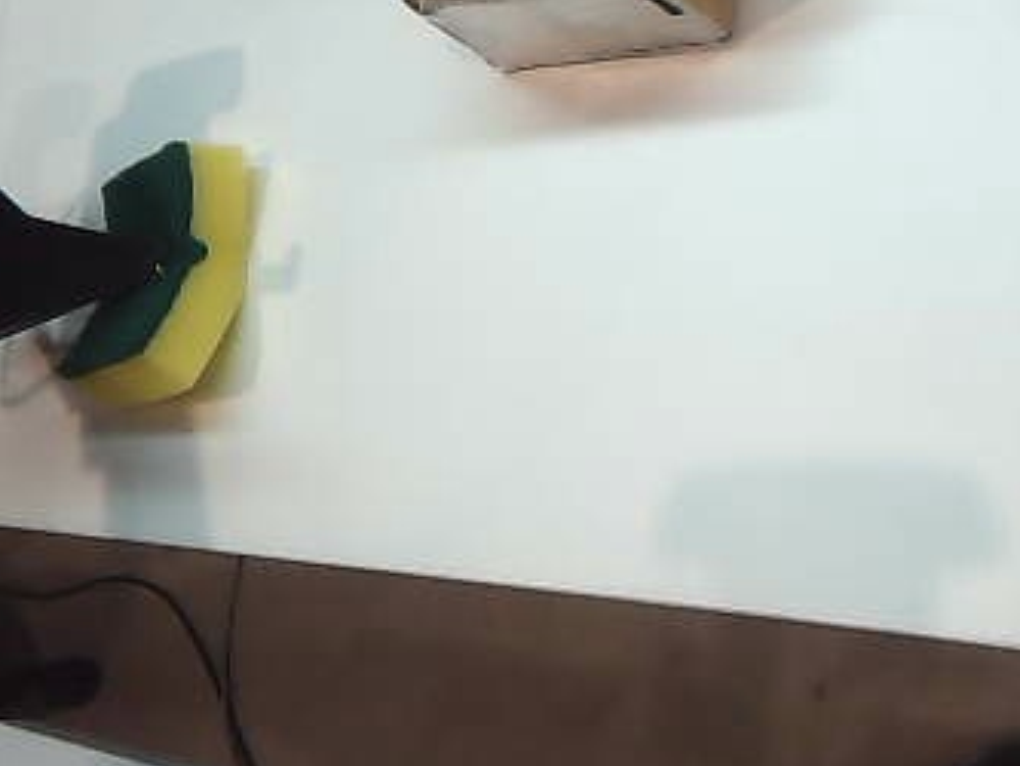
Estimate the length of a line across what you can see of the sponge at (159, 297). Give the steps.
True size ≈ 11.0 cm
Endpoints: (132, 407), (197, 145)
Size in pixels = √((197 − 132)² + (407 − 145)²) = 270 px
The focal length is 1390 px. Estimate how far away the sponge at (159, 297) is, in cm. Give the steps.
Depth = focal length × true size ÷ size in pixels = 1390 × 11.0 ÷ 270 = 56.6 cm
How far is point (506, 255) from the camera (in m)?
0.480
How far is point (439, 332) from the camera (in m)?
0.492
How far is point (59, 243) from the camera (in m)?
0.551
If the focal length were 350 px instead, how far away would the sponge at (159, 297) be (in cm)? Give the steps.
Depth = focal length × true size ÷ size in pixels = 350 × 11.0 ÷ 270 = 14.3 cm
